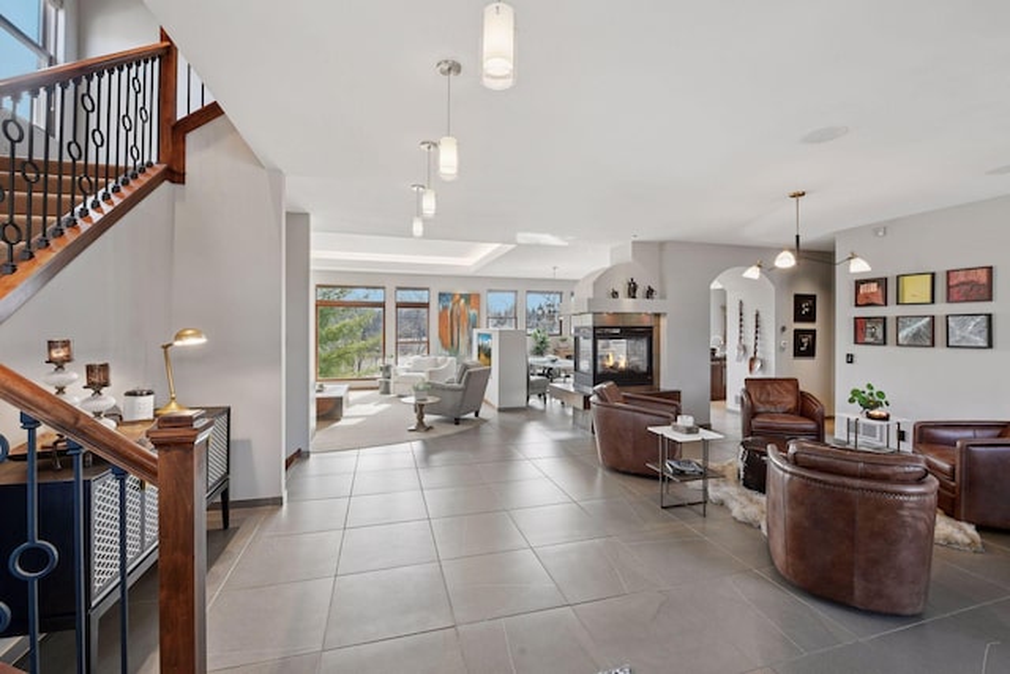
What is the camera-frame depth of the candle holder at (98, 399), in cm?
253.3
